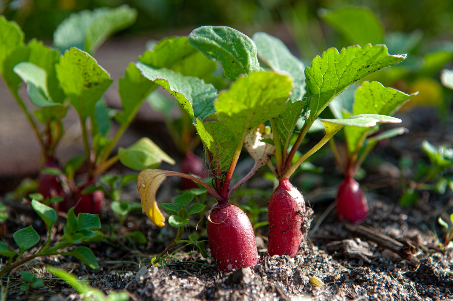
Looking through the camera, the green stem located at 28,117 is about 36.1 cm away.
The yellow wilted leaf located at 149,193 is at a depth of 26.8 cm.
In this image, the depth of the seedling located at 219,129 is roughly 27.6 cm.
